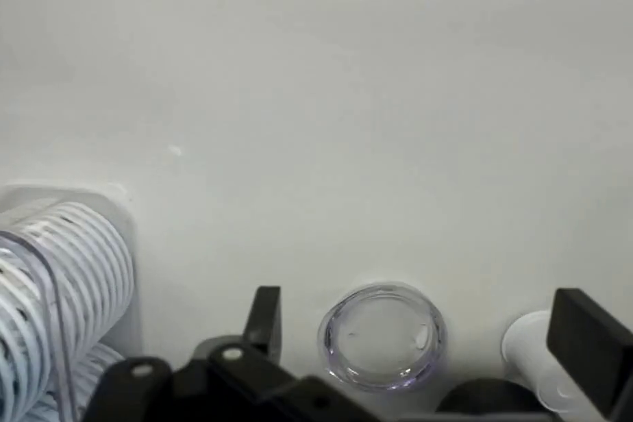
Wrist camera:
Edge to edge, how wide is the lid? 8.3 cm
